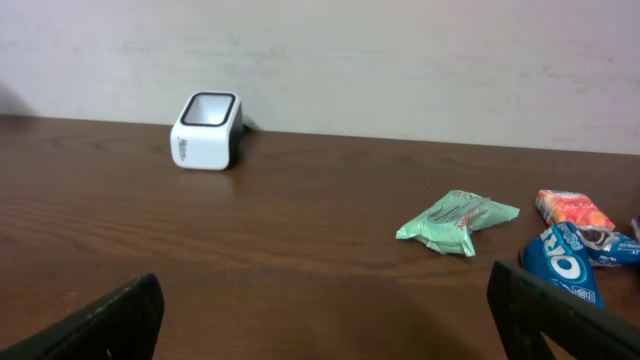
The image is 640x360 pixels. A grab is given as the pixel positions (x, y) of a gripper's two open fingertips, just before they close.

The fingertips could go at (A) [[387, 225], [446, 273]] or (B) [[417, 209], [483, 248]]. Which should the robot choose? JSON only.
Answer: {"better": "B", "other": "slips"}

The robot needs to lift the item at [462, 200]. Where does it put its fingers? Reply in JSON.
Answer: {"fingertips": [[423, 208], [483, 244]]}

